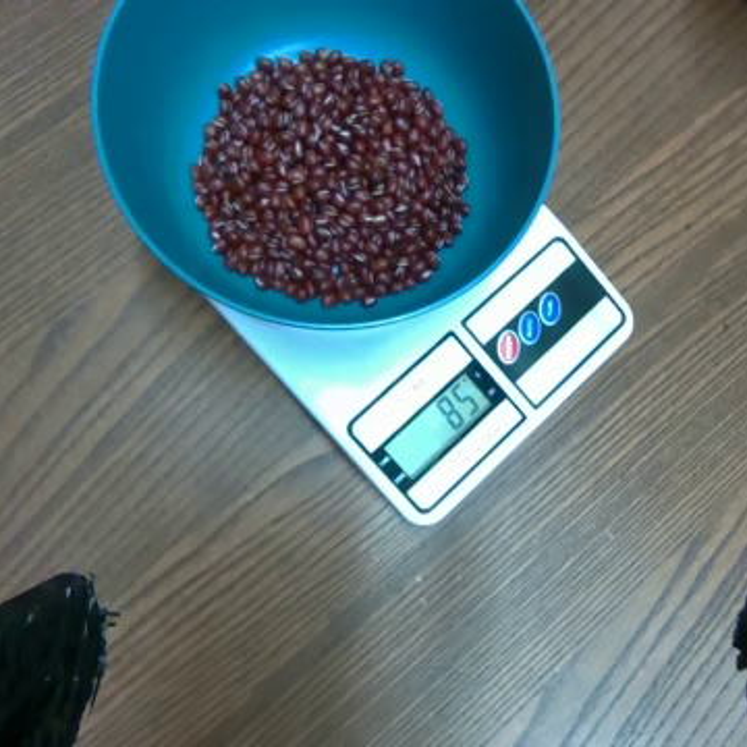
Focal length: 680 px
Query: Ignoring left-right and up-down, how far ahead of the fingers along the gripper's axis is the bright blue bowl at (183, 44)?
Result: approximately 23.0 cm
Query: Along the tool's pointing axis, how far past the tip is the white scale at (432, 391)?
Result: approximately 20.8 cm
Query: Side offset from my fingertips to the bright blue bowl at (183, 44)?
Result: 10.0 cm left
Query: Is the robot's tool lined up with the white scale at (432, 391), allowing 3 cm of error? Answer yes or no.
Result: no
